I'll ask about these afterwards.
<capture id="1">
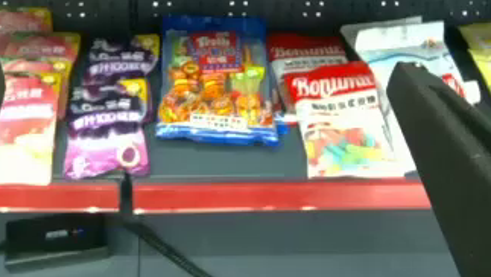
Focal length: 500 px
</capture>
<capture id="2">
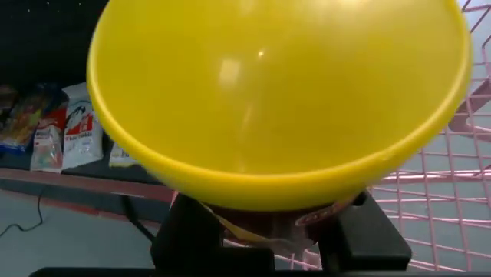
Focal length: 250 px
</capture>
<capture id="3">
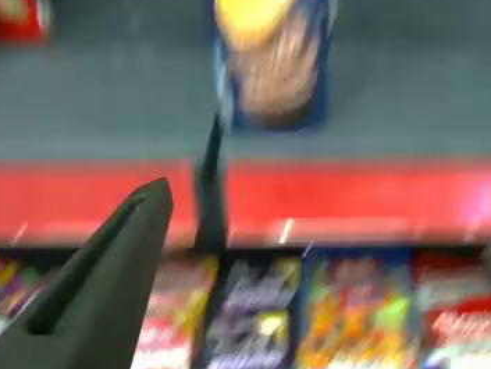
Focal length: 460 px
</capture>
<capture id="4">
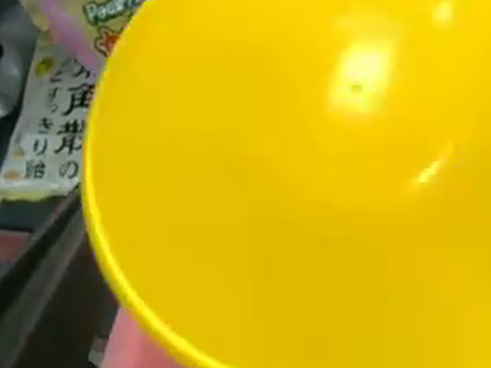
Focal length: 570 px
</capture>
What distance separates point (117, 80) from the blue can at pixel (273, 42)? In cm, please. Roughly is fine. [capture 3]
Roughly 15 cm in a straight line.

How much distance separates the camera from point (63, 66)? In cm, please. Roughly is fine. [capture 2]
Its depth is about 72 cm.

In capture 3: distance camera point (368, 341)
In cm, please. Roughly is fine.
Point (368, 341) sits about 56 cm away.

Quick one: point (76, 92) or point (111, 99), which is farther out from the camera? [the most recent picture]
Point (76, 92) is further.

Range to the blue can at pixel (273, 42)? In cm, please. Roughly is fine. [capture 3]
Approximately 22 cm.

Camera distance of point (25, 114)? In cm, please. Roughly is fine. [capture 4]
Around 57 cm.

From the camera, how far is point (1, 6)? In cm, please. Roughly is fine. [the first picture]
It's roughly 71 cm from the lens.

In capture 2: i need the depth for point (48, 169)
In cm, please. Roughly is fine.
I'd estimate 64 cm.

